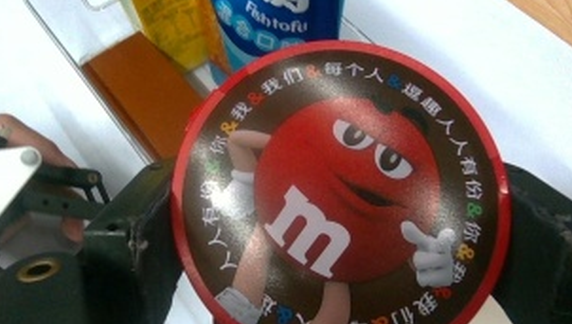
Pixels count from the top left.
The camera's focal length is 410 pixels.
farther from camera: the surface at (381, 144) than the surface at (35, 65)?
(A) Yes
(B) No
(B)
dist the surface at (160, 175) to the surface at (182, 313)?
(A) 21 centimeters
(B) 34 centimeters
(A)
I wonder if the surface at (160, 175) is further away from the camera than the surface at (38, 118).
(A) No
(B) Yes
(A)
For the surface at (461, 110) and the surface at (42, 12), which is farther from the camera?
(A) the surface at (42, 12)
(B) the surface at (461, 110)
(A)
Give me the range from the camera to the surface at (182, 313).
(A) 15 centimeters
(B) 89 centimeters
(C) 49 centimeters
(D) 27 centimeters
(D)
The surface at (38, 118) and the surface at (461, 110): distance?
(A) 52 centimeters
(B) 34 centimeters
(C) 22 centimeters
(D) 82 centimeters
(B)
How far apart, point to point, are the surface at (35, 65) and the surface at (381, 144)?
(A) 17 centimeters
(B) 36 centimeters
(B)
